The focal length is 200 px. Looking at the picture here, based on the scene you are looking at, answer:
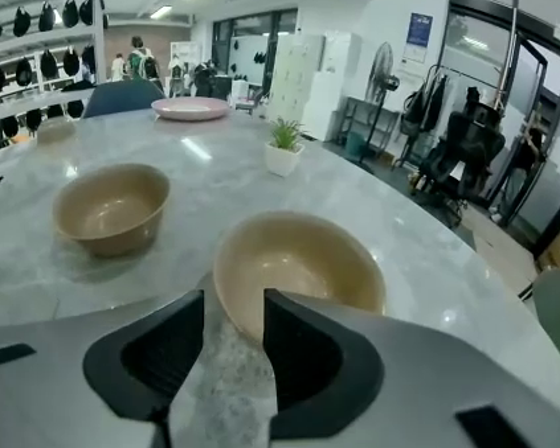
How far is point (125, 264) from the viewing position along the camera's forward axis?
0.473ft

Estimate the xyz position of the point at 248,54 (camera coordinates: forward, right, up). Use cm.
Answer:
(371.5, -55.4, 398.8)

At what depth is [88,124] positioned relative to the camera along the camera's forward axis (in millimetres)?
353

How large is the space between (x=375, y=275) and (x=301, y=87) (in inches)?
136.64

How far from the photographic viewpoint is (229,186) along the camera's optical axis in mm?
268

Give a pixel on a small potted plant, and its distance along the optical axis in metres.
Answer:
[280, 144], 0.295 metres

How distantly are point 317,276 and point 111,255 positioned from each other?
190 mm

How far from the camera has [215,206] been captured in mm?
230

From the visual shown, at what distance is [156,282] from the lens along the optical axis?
0.145 metres

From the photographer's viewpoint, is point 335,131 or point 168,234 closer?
point 168,234

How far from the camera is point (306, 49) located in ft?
8.053

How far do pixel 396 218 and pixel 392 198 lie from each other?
61 millimetres

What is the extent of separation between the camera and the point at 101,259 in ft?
0.452

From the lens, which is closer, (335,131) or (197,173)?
(197,173)

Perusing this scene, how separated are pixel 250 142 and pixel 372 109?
3000 millimetres

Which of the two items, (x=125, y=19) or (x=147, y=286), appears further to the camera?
(x=125, y=19)

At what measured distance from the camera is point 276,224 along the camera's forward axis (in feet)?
0.597

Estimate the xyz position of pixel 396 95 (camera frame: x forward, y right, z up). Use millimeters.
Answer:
(2378, 1718, 1681)
